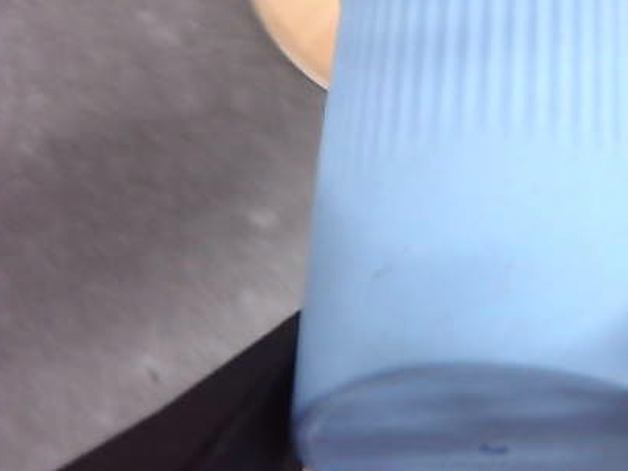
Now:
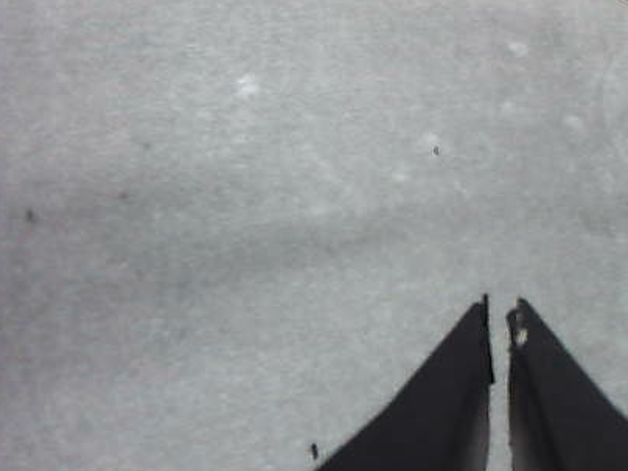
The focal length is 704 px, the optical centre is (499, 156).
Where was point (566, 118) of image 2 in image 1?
hidden
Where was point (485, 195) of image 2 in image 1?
hidden
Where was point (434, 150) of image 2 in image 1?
[148, 373]
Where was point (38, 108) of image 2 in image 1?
out of view
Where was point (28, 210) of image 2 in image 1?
out of view
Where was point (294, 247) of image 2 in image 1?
out of view
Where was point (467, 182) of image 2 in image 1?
hidden
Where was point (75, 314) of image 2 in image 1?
out of view
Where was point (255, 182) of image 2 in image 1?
out of view
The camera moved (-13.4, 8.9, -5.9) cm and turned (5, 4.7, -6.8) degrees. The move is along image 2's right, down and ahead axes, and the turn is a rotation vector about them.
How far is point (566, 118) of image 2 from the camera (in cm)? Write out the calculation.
Same point in image 1: hidden, so can't triangulate
Depth by eye: about 33.8 cm
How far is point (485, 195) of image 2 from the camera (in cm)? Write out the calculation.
Same point in image 1: hidden, so can't triangulate
Depth by eye: about 30.8 cm
